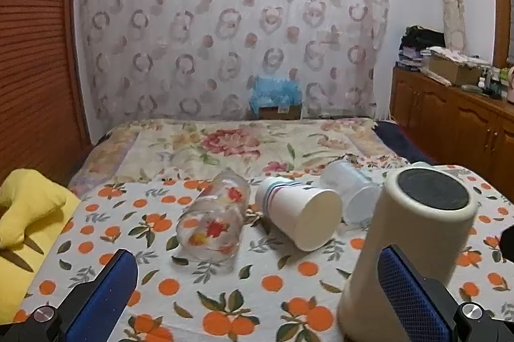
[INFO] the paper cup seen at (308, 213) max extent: 4 inches
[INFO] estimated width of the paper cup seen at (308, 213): 2 inches
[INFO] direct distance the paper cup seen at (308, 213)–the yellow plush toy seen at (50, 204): 20 inches
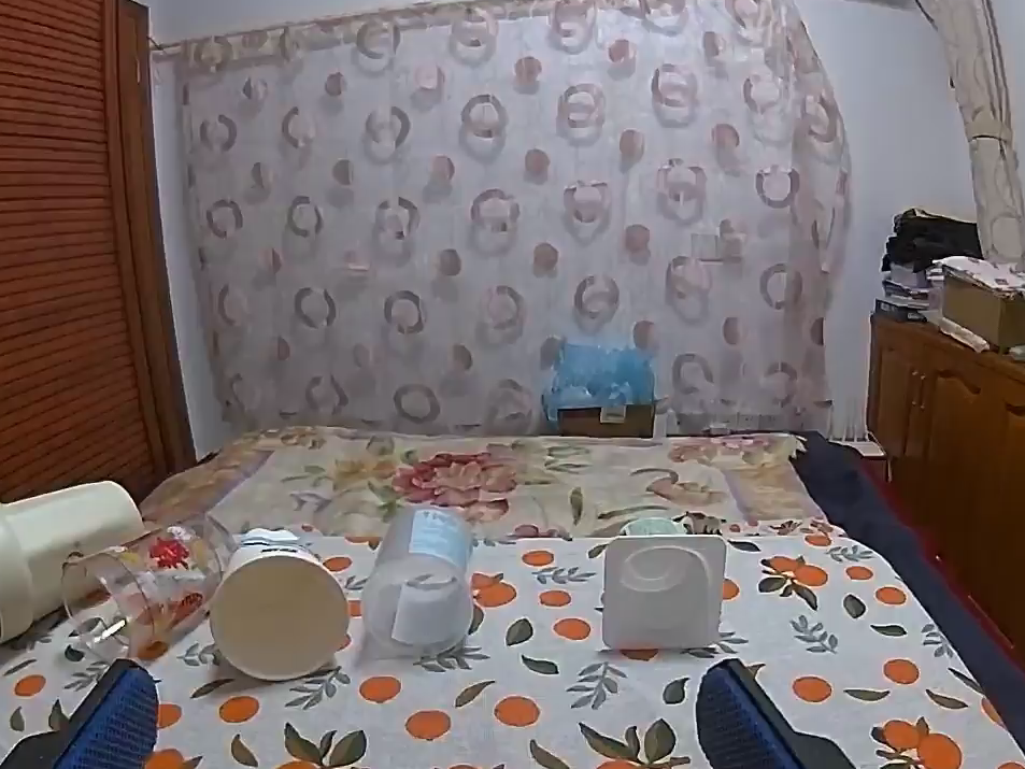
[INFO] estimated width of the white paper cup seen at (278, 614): 3 inches
